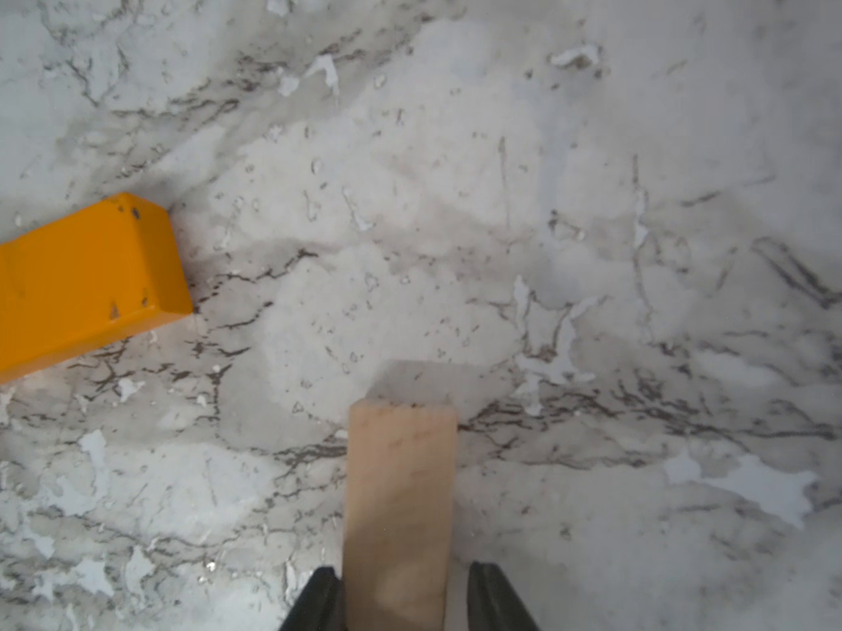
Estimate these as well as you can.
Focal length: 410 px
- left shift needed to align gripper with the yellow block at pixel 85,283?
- yes
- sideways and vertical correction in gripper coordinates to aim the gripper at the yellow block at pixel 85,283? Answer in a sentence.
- Aligning the claw with the yellow block at pixel 85,283 in the tool frame takes 77 millimetres left and 59 millimetres up.
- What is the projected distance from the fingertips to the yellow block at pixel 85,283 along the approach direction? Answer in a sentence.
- The yellow block at pixel 85,283 lies ahead of the gripper tips, along the gripper axis, by 34 millimetres.
